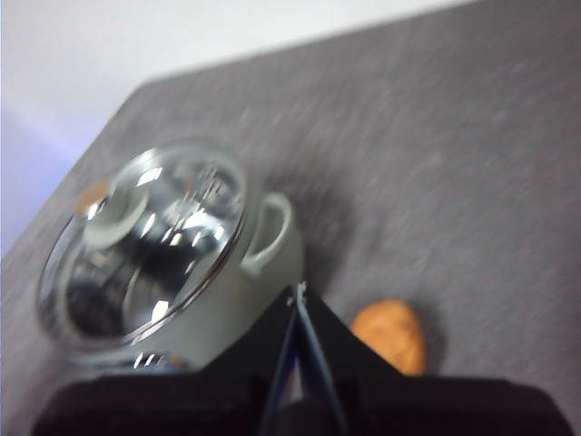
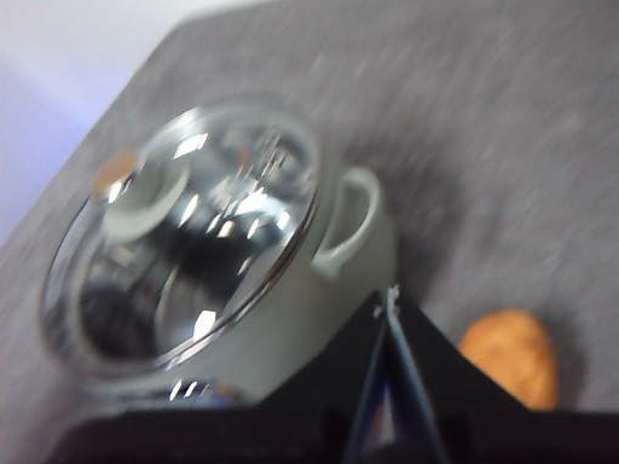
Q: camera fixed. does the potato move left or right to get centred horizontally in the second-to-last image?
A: left
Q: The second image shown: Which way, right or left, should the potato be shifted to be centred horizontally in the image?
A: left
